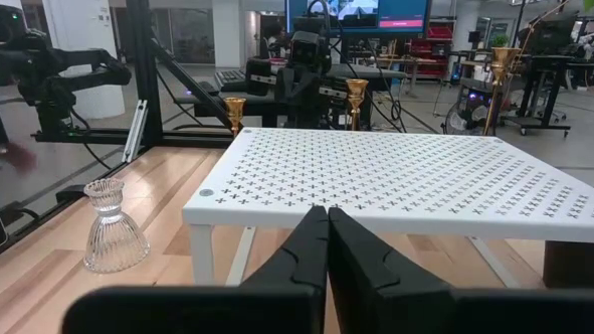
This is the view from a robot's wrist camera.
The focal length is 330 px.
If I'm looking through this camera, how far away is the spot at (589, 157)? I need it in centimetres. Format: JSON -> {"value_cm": 327.9}
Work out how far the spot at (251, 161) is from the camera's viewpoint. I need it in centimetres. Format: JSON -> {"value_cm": 29.0}
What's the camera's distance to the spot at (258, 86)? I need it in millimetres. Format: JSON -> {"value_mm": 605}
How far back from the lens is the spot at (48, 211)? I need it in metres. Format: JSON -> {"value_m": 0.462}
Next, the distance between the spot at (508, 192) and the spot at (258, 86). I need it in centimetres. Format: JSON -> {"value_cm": 46.2}
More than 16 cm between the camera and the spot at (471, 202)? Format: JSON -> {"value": true}
